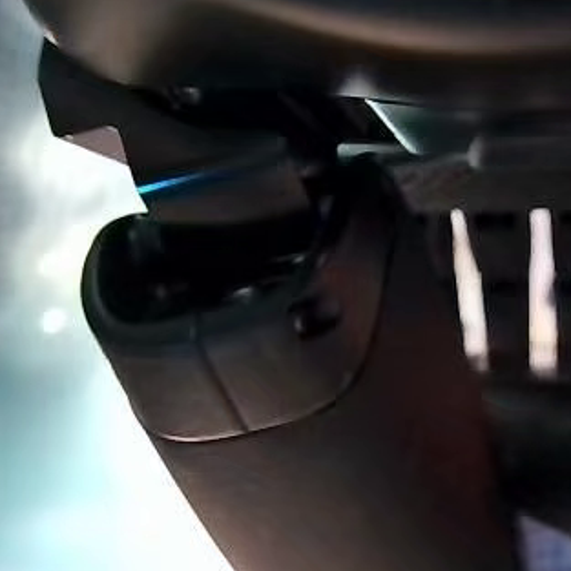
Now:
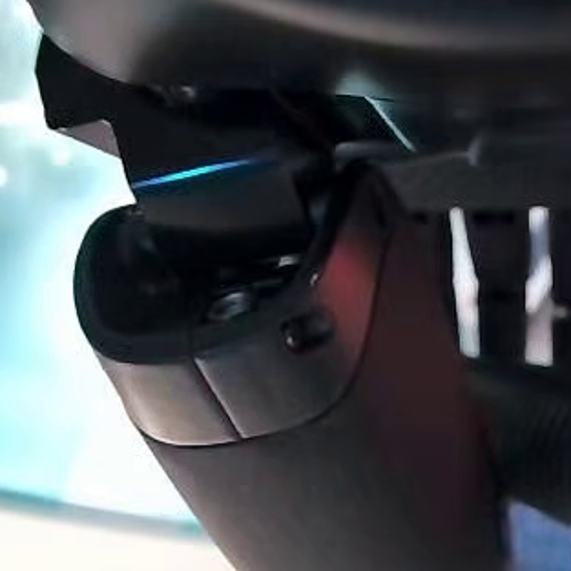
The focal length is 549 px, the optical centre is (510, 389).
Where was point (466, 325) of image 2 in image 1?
hidden
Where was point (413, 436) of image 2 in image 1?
on the gripper
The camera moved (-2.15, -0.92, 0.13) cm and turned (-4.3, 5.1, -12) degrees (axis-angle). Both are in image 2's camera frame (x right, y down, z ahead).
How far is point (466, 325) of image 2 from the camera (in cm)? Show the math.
Same point in image 1: hidden, so can't triangulate
Estimated depth ≈ 14.1 cm
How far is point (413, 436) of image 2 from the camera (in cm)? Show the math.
Same point in image 1: it moves with the camera, so can't triangulate
Estimated depth ≈ 6.4 cm
